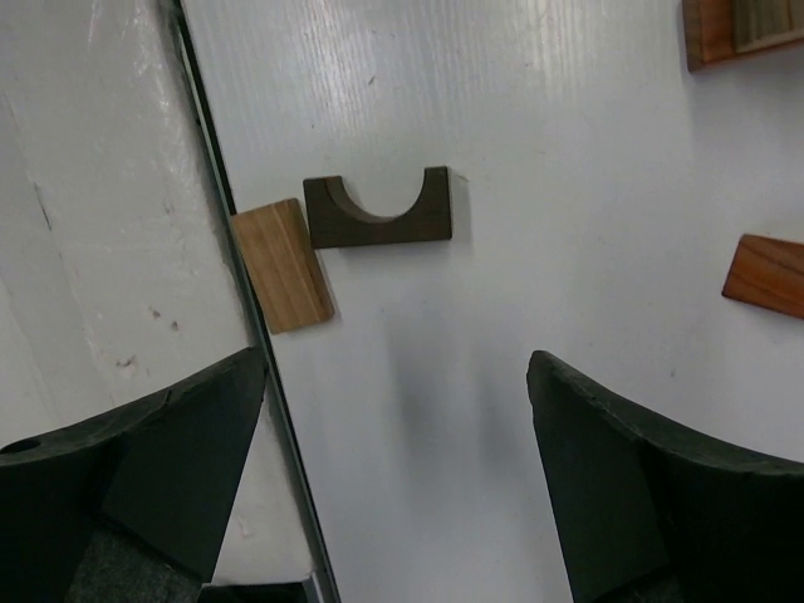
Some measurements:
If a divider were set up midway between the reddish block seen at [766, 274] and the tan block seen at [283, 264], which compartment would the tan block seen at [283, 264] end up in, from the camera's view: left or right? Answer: Left.
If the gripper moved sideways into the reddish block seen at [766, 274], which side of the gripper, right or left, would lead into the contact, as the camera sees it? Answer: Right.
